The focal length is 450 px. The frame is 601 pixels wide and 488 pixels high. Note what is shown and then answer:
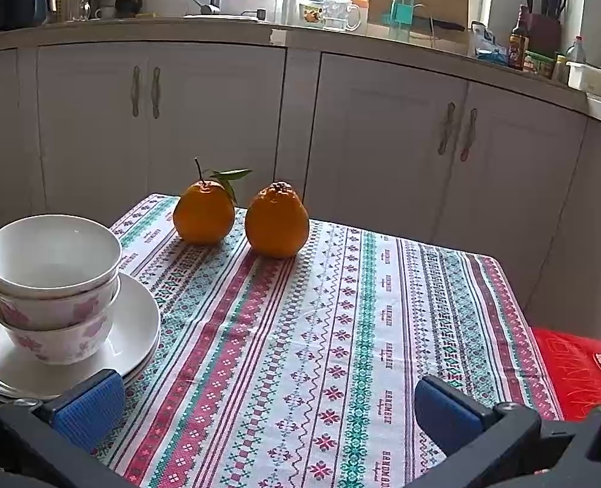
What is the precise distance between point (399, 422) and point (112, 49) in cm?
116.7

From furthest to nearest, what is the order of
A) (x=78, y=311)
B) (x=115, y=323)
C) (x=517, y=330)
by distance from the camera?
(x=517, y=330) > (x=115, y=323) > (x=78, y=311)

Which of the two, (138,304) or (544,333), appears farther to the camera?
(544,333)

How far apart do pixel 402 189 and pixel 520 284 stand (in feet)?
1.620

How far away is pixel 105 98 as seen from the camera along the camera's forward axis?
115.3cm

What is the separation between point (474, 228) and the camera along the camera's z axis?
48.51 inches

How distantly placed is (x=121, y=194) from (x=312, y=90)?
0.641 m

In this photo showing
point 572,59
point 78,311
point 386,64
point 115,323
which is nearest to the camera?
point 78,311

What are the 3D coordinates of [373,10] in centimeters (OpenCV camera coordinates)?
(25.1, -78.1, 135.4)

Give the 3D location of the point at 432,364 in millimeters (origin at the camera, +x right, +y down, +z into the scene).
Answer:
(133, 119, 430)

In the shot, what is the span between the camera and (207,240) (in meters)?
0.572

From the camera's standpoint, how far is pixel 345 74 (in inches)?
42.76

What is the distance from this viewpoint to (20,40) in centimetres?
106.1

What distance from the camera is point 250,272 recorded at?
1.761ft

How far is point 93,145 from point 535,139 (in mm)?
1254

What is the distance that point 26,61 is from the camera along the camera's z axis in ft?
3.607

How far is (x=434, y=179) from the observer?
3.898ft

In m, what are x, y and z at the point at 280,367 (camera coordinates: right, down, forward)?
(-0.018, 0.112, 0.401)

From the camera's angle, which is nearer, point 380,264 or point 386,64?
point 380,264

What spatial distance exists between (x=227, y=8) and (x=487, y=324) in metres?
1.418

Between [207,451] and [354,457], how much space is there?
0.112 metres

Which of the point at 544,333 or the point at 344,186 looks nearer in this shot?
the point at 544,333

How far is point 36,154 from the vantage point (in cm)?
123.9
